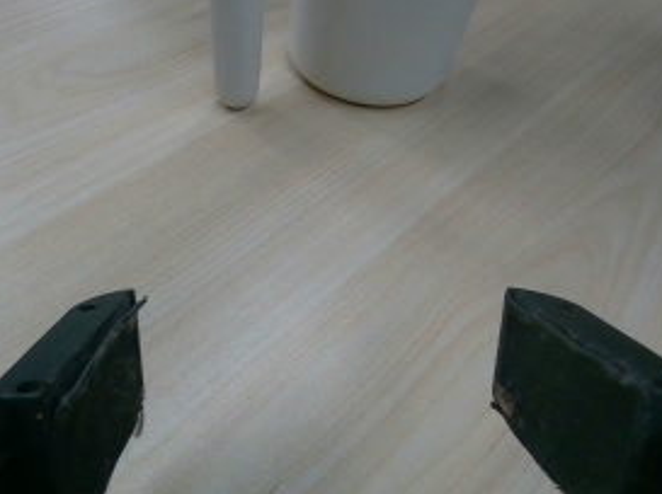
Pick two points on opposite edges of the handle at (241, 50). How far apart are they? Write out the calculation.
True size ≈ 1.7 cm
Edges: (214, 50), (260, 50)
Apparent size = 260 - 214 = 46 px
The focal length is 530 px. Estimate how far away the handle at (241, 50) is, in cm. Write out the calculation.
Depth = focal length · true size / apparent size = 530 · 1.7 / 46 = 19.6 cm
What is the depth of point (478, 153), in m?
0.21
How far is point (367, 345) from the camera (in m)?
0.15
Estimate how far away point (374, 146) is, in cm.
20.7
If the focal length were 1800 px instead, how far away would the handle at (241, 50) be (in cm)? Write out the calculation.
Depth = focal length · true size / apparent size = 1800 · 1.7 / 46 = 66.5 cm
